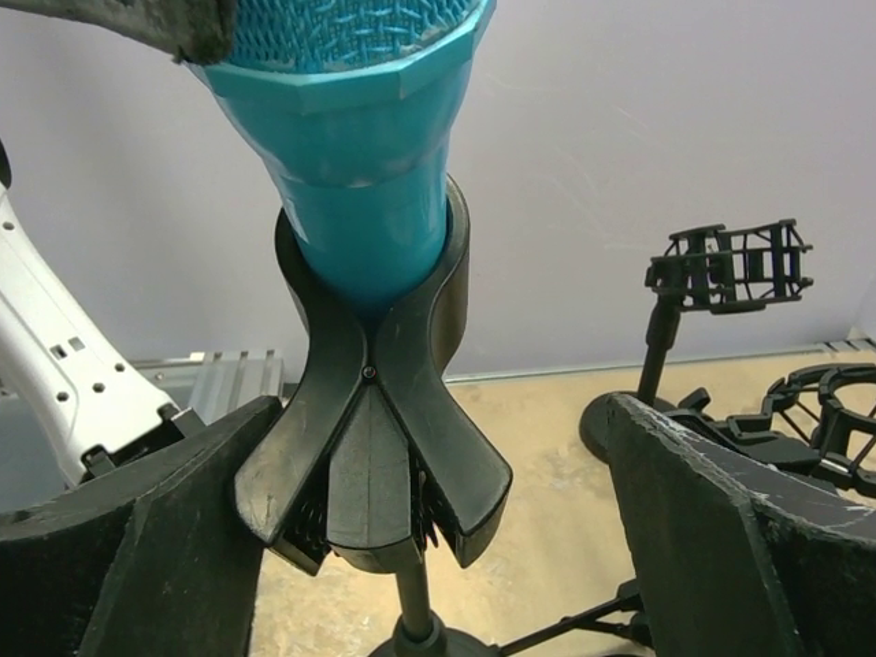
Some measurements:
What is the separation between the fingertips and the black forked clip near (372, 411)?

1.3 in

